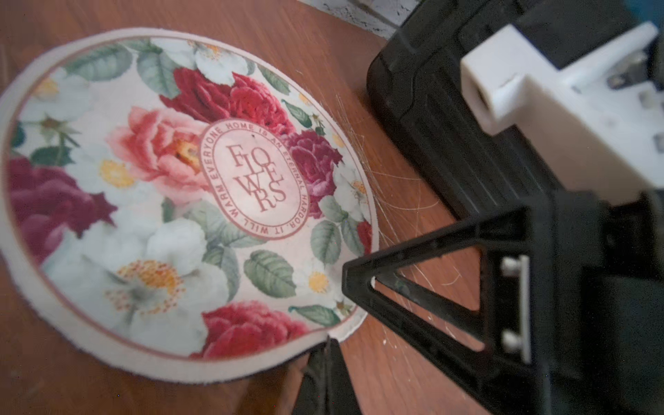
the surface at column 483, row 148 behind the surface at column 429, row 402 (depth) (m): 0.058
distance between the surface at column 130, row 35 and the surface at column 169, row 18 (m): 0.032
the surface at column 130, row 35 vs the surface at column 169, row 18 nearer: surface at column 130, row 35
which nearer the surface at column 116, row 238 or the surface at column 202, row 120: surface at column 116, row 238
the surface at column 202, row 120 distance from the surface at column 116, row 238 (m): 0.065
the surface at column 429, row 402 / the surface at column 147, row 151 distance (m): 0.199
the surface at column 147, row 151 camera distance (m): 0.097
